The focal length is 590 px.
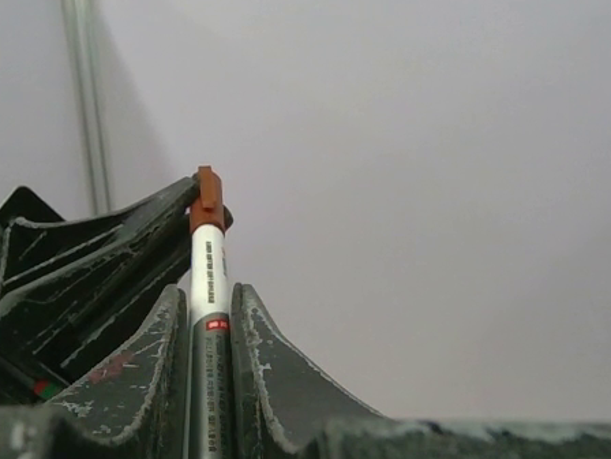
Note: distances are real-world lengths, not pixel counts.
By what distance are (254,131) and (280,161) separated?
0.184ft

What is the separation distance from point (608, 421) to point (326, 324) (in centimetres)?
33.1

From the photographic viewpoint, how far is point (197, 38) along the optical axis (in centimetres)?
81.8

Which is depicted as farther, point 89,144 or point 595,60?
point 89,144

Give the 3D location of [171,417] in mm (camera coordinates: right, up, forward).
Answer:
(-21, -29, 90)

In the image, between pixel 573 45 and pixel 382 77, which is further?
pixel 382 77

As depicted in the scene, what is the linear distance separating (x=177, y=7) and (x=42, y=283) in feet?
2.382

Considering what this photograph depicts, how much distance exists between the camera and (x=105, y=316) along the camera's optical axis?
0.661 ft

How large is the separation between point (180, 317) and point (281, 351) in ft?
0.093

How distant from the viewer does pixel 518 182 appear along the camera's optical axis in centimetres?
68.6

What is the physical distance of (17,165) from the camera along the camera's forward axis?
30.60 inches

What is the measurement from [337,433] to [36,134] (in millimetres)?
879

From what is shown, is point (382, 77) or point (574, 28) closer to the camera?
point (574, 28)

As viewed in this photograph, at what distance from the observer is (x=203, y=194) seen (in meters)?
0.194

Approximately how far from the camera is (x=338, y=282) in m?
0.785

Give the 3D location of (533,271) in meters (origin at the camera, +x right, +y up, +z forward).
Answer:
(0.251, -0.046, 0.693)

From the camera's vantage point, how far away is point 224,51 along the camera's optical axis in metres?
0.804

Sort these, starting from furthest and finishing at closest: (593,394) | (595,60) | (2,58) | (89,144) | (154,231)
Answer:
(89,144) → (2,58) → (593,394) → (595,60) → (154,231)

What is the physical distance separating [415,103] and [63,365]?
59.2 centimetres

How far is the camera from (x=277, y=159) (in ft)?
2.607

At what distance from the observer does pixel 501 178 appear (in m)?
0.693

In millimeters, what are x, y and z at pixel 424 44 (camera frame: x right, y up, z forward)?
(136, 215, 702)

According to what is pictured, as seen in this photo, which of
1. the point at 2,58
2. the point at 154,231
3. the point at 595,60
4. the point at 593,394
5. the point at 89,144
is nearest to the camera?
the point at 154,231
